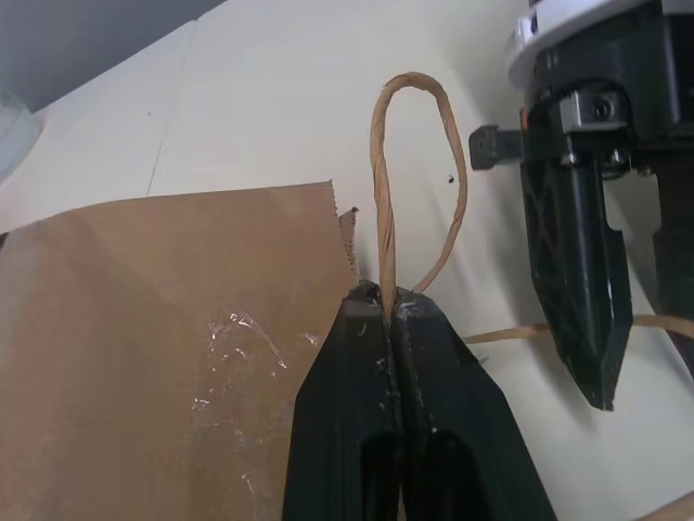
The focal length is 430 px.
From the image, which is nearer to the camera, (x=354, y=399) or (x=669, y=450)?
(x=354, y=399)

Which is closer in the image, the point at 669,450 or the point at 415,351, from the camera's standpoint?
the point at 415,351

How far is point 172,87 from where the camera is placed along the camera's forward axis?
424 mm

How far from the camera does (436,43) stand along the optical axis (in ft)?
0.877

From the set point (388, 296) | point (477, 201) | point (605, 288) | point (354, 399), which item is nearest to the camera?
point (354, 399)

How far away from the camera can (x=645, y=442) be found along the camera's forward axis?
0.127m

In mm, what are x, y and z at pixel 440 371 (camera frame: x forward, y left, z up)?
(65, -15, -17)

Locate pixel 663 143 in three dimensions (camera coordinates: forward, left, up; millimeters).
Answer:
(109, -83, 31)

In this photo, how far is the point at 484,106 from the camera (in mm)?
220

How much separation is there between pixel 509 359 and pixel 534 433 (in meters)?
0.026

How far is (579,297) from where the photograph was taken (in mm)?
119

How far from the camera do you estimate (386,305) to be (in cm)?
8.5

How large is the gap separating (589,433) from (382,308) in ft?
0.322

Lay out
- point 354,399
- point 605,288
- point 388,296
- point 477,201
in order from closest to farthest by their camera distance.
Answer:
point 354,399, point 388,296, point 605,288, point 477,201

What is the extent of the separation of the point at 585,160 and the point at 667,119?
0.067 feet

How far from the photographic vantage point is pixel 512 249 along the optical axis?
0.177 metres

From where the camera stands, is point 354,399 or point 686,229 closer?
point 354,399

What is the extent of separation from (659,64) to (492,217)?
9.3 centimetres

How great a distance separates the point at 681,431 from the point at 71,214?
22.2 cm

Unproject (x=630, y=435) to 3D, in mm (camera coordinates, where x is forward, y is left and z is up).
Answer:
(129, -88, -53)

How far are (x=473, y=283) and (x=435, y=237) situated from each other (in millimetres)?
30

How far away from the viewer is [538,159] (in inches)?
5.08

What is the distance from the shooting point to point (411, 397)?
0.062 meters
